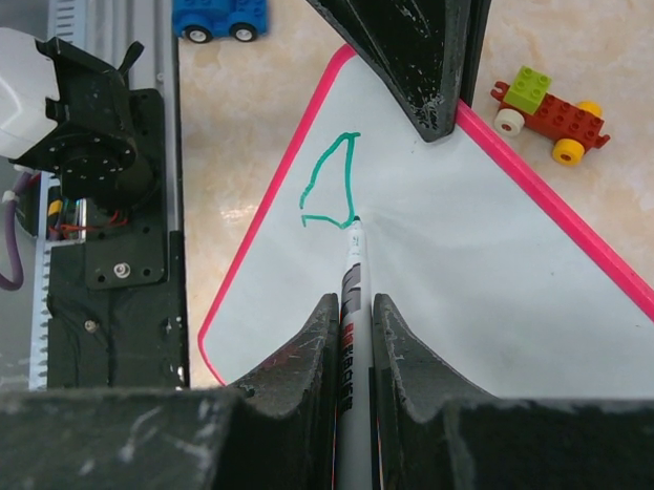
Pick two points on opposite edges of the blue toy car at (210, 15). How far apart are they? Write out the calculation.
Actual span ≈ 9.1 cm
Opposite edges: (173, 15), (266, 15)
Span in the image = 266 − 173 = 93 px
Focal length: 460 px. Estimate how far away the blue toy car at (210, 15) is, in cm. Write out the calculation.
Depth = focal length × actual span / span in the image = 460 × 9.1 / 93 = 45.0 cm
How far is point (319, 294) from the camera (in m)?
0.247
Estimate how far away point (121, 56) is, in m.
0.467
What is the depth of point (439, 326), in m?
0.195
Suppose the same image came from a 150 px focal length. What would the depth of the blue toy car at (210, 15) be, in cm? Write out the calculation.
Depth = focal length × actual span / span in the image = 150 × 9.1 / 93 = 14.7 cm
